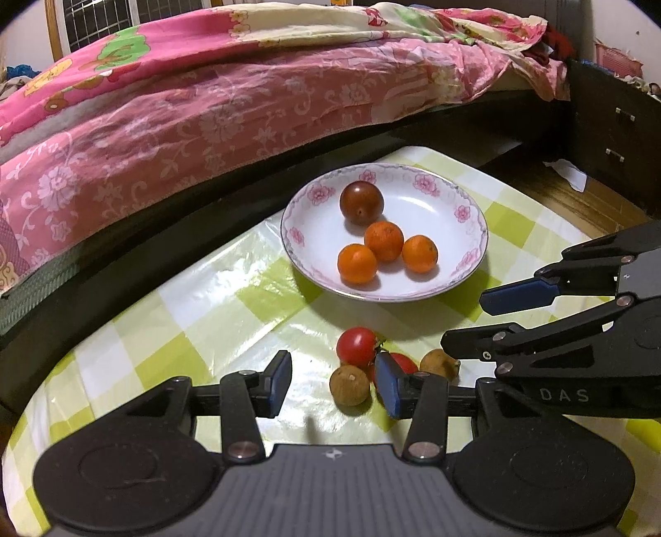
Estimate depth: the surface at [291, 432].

18.3cm.

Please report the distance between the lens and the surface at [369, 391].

19.1cm.

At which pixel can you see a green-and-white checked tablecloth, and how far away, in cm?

[198, 306], 25.2cm

